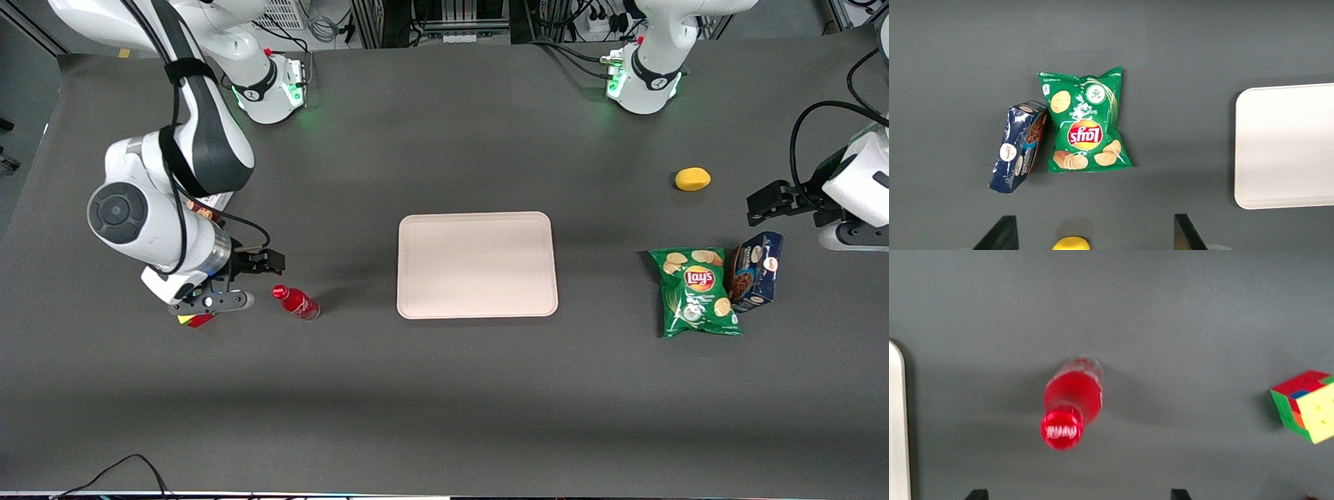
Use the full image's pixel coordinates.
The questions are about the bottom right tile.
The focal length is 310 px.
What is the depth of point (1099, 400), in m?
0.274
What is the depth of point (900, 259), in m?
0.351
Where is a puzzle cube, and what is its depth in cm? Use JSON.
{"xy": [1311, 406], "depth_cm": 33.3}
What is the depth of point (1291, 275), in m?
0.355
